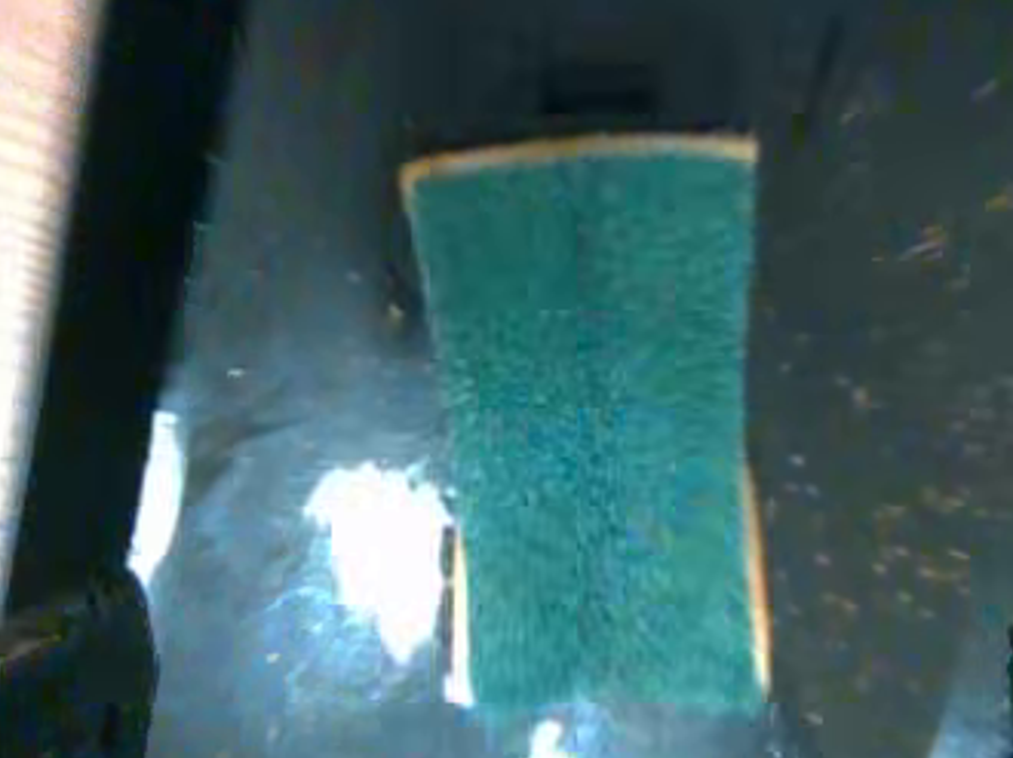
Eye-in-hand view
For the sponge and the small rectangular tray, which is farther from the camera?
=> the small rectangular tray
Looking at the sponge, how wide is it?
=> 4.7cm
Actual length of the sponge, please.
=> 9.1cm
